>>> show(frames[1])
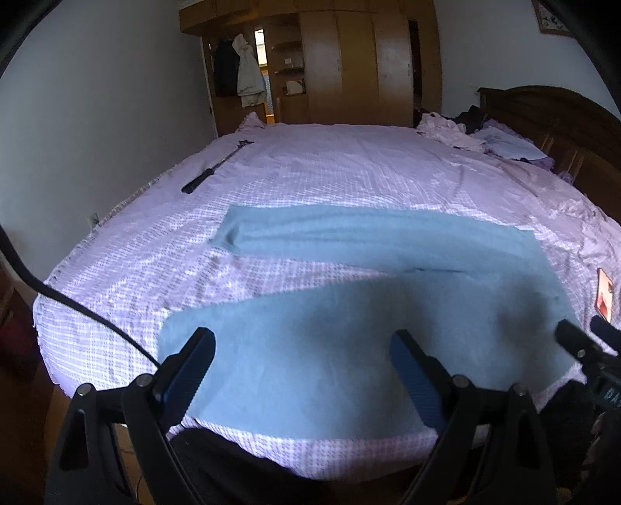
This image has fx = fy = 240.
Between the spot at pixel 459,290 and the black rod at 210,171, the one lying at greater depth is the black rod at 210,171.
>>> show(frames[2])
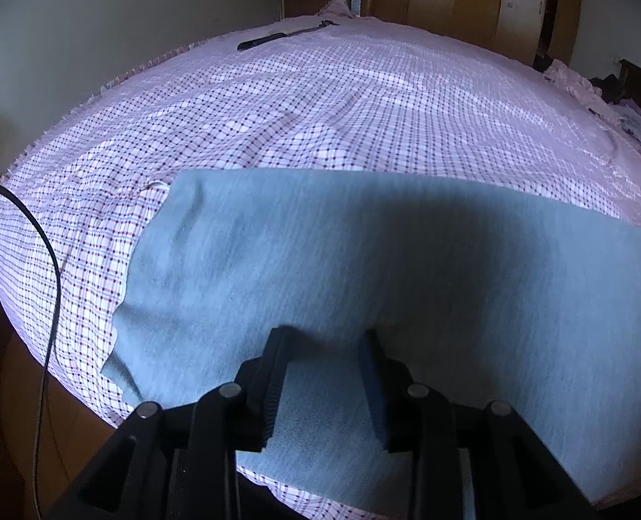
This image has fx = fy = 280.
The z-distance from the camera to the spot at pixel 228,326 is 117 mm.
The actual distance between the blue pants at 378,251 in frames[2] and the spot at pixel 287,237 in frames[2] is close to 40 mm.
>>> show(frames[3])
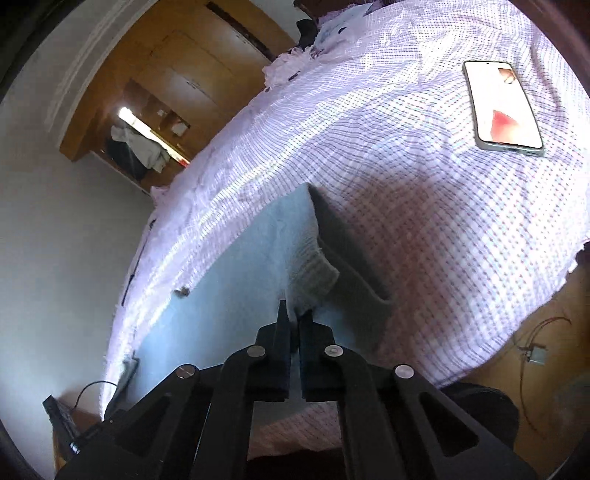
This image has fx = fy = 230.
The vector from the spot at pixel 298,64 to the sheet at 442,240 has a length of 1141 mm.
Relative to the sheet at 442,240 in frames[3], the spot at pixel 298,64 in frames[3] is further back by 718 mm.
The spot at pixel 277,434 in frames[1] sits 194 mm from the camera.
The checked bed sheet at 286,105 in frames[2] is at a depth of 215 mm.
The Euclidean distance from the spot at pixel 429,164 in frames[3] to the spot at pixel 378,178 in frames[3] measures 46 mm.
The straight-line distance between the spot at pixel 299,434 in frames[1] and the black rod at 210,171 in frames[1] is 744 mm.
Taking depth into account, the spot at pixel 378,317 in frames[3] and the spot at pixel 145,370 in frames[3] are 400 mm apart.
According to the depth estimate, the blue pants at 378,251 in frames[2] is 119 mm from the camera.
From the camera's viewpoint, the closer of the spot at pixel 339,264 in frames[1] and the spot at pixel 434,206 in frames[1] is the spot at pixel 339,264 in frames[1].
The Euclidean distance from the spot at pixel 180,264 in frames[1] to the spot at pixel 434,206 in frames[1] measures 491 mm.
